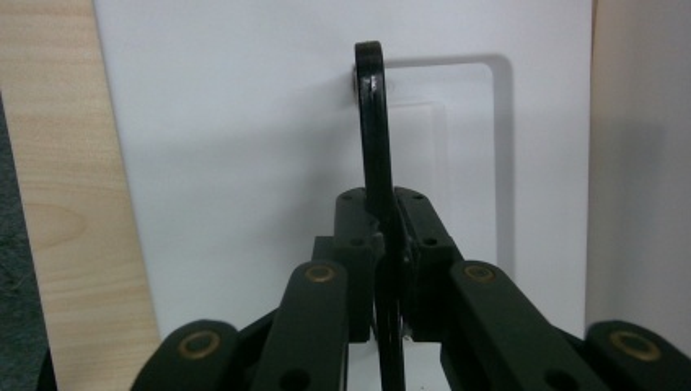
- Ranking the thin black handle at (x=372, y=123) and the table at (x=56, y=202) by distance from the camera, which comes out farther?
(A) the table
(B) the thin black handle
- A
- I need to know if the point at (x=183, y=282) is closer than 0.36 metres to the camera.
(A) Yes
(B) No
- A
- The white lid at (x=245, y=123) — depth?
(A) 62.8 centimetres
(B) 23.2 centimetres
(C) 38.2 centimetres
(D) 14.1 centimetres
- D
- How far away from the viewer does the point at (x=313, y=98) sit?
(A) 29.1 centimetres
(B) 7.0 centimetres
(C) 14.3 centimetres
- C
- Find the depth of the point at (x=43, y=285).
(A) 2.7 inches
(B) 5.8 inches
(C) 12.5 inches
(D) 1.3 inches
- B
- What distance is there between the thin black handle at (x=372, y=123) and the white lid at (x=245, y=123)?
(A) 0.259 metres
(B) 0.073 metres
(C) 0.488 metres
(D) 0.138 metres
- B
